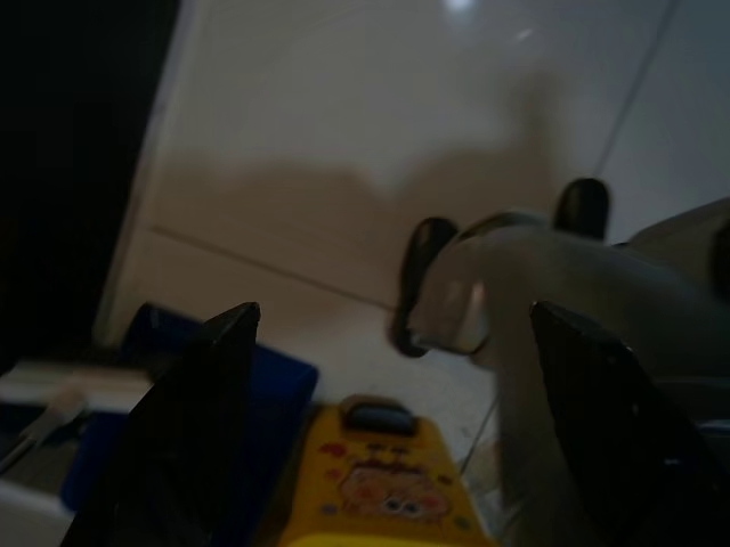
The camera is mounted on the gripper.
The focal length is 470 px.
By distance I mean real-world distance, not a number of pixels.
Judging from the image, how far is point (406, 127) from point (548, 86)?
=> ~18.2 cm
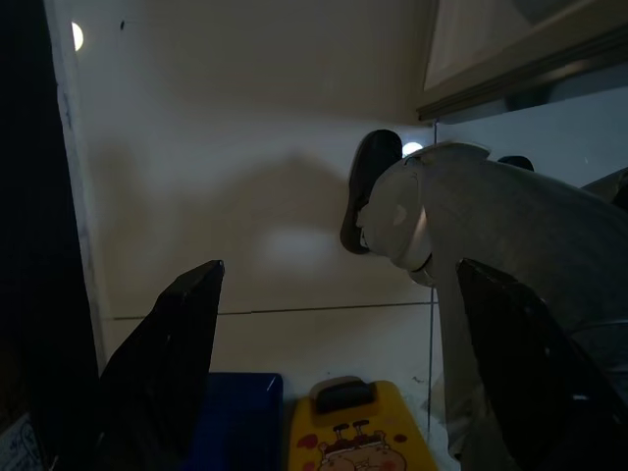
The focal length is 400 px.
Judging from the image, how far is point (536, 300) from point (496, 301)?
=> ~0.9 cm
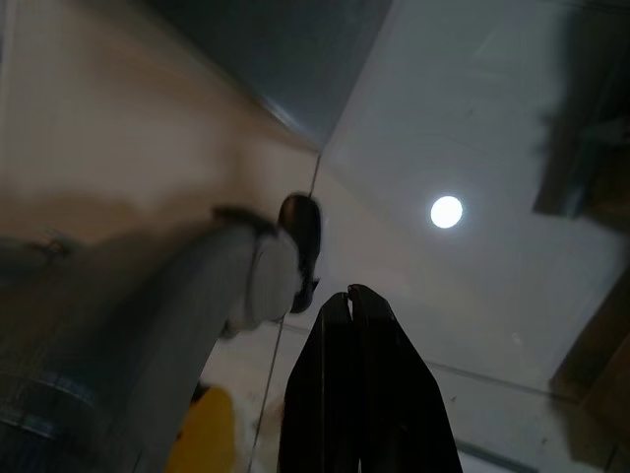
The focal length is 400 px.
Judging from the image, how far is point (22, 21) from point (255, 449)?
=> ~79.3 cm
